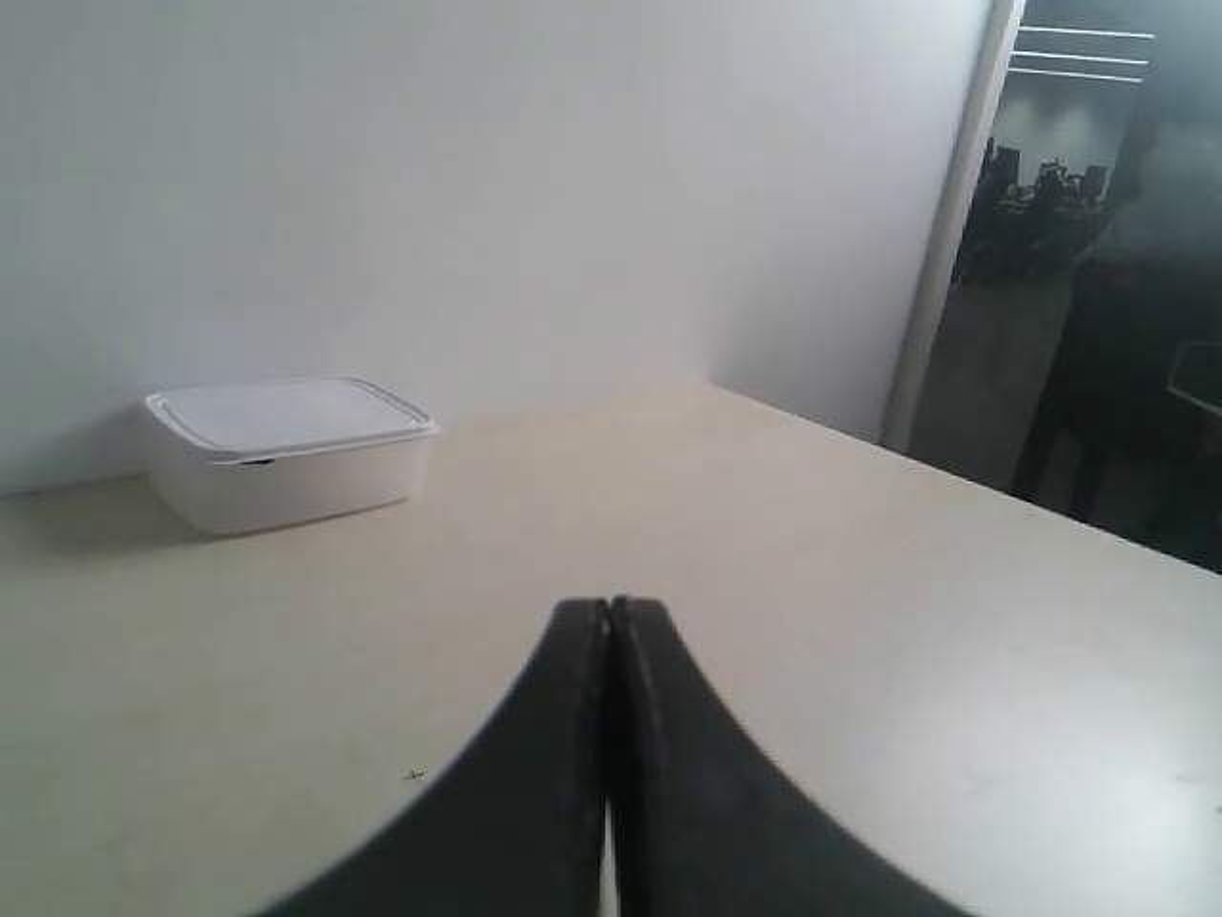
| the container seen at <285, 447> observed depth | 62.7 centimeters |
